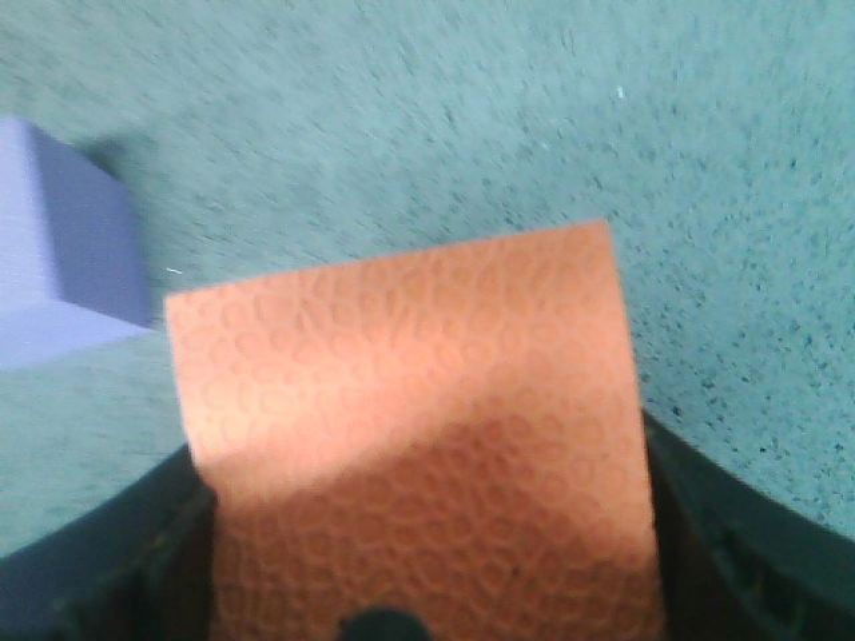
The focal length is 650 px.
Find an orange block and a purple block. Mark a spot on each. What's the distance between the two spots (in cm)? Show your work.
Orange block: pixel (414, 423), depth ~ 8.7 cm
Purple block: pixel (72, 273), depth ~ 20.0 cm
Gap in the image plane ~ 10.8 cm
Depth gap = 20.0 - 8.7 = 11.3 cm
Total distance = sqrt(gap in the image plane**2 + depth gap**2) = sqrt(10.8**2 + 11.3**2) = 15.6 cm
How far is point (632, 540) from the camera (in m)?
0.087
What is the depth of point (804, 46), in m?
0.242
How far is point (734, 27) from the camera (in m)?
0.246
